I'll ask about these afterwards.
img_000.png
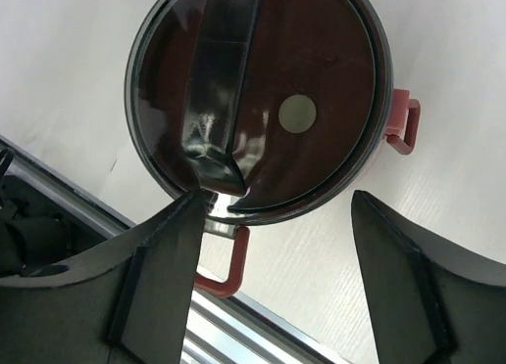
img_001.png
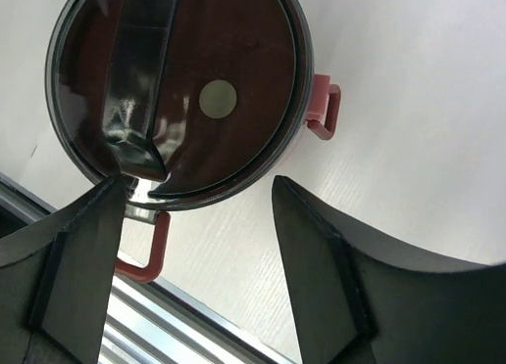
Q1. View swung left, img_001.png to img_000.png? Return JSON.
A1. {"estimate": "yes"}

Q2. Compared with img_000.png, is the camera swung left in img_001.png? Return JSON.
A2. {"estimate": "no"}

